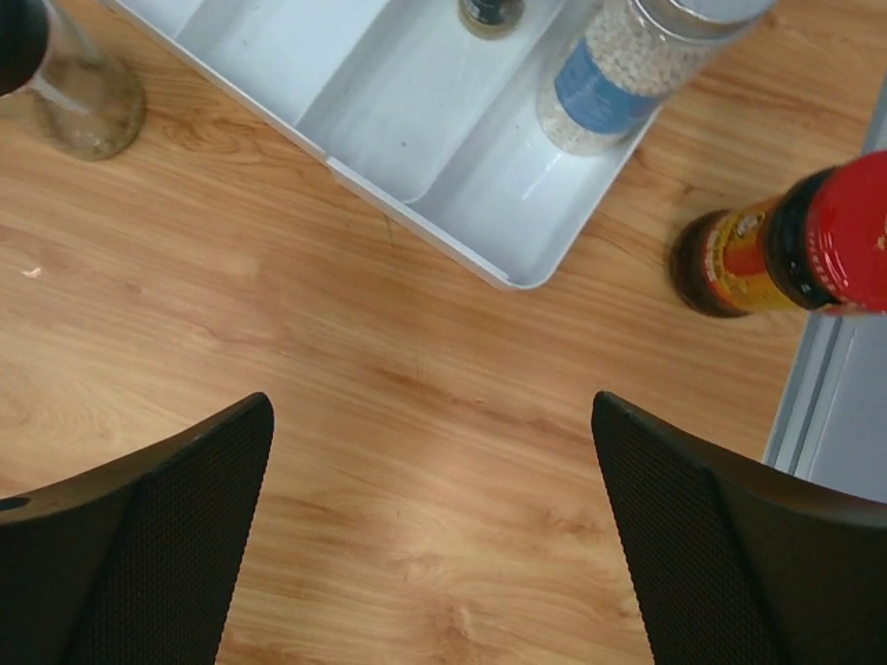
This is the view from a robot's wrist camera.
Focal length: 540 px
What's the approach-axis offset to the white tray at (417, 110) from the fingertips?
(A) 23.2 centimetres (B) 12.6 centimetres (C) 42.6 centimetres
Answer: A
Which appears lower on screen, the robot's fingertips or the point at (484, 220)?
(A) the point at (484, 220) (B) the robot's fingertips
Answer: B
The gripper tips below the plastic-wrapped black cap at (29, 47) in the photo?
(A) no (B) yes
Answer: B
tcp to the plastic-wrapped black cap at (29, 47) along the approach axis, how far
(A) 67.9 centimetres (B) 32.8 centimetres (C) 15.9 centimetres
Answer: C
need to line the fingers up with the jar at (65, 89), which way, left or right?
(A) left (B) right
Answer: A
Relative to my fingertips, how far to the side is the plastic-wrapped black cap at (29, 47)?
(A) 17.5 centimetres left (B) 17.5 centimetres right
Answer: A
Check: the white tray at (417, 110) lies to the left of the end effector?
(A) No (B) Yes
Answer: B
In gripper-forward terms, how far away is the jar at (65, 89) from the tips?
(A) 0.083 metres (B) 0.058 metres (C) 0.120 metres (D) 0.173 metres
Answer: D
